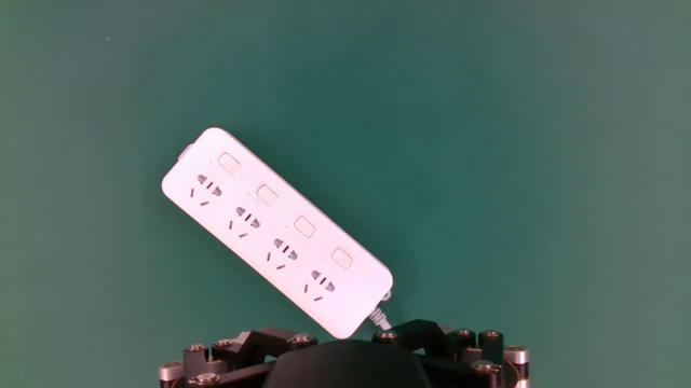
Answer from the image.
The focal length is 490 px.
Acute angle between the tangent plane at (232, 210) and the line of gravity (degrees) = 89
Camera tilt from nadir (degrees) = 1
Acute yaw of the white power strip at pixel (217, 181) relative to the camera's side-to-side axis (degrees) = 41
